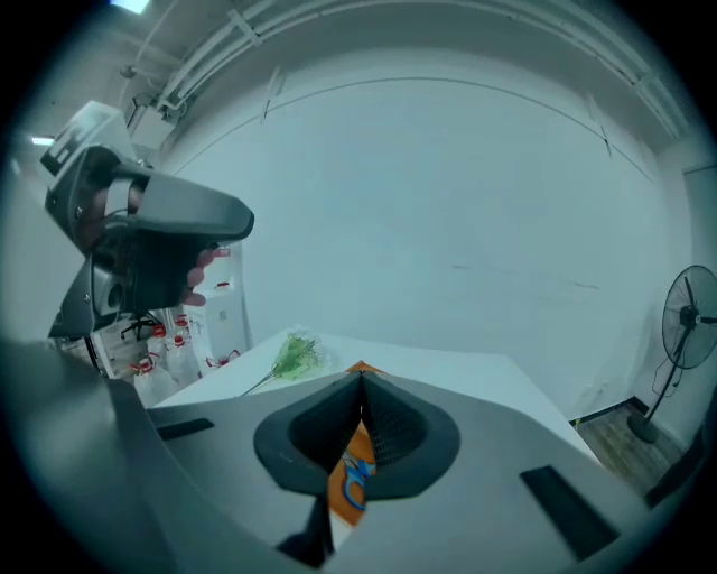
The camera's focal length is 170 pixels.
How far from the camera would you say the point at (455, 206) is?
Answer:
63.4 cm.
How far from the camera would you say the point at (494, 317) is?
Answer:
63.7 cm.
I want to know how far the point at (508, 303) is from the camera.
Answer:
61.5 cm.
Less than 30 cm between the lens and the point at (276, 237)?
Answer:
No.
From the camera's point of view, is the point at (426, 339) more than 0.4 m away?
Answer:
Yes.
